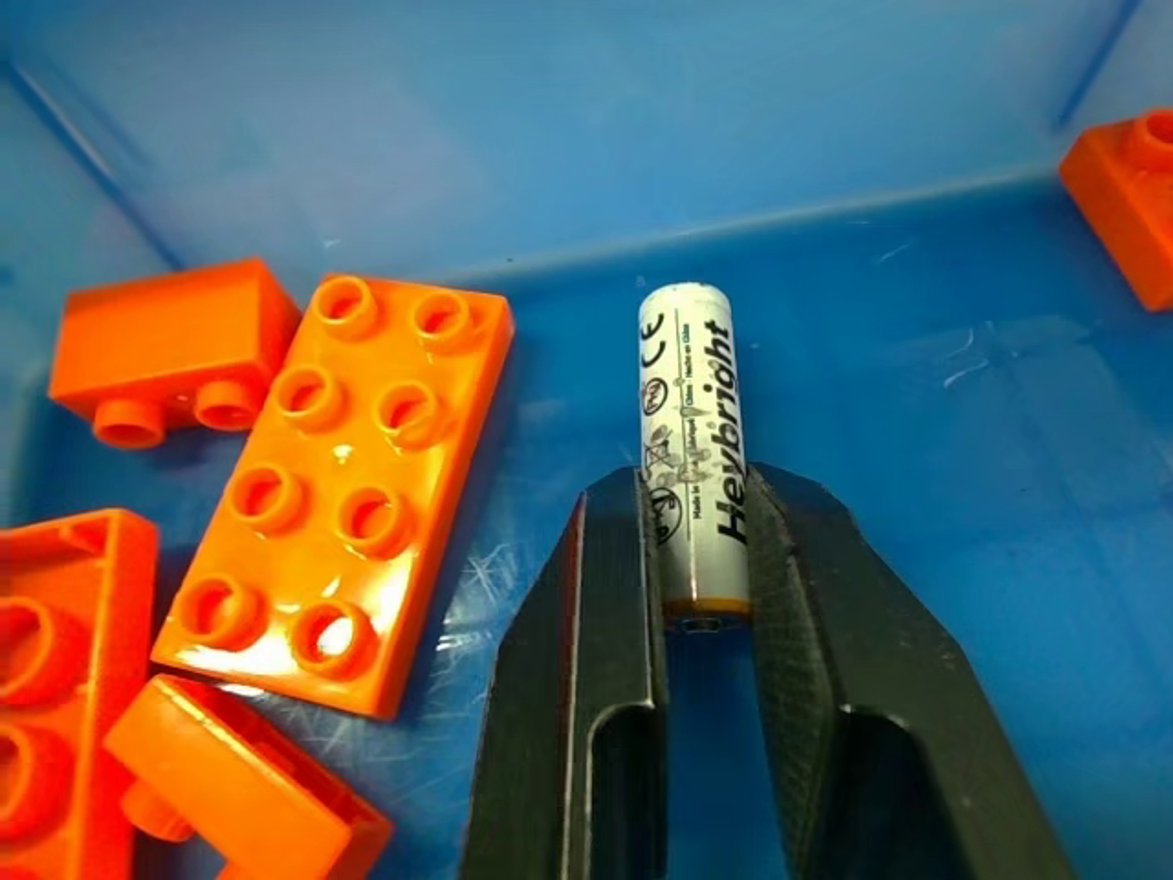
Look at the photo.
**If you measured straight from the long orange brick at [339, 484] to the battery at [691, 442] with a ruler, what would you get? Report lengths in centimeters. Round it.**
5 cm

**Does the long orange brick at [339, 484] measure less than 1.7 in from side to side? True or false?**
true

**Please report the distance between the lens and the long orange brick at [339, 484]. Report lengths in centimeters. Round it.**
10 cm

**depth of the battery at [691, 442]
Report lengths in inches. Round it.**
4 in

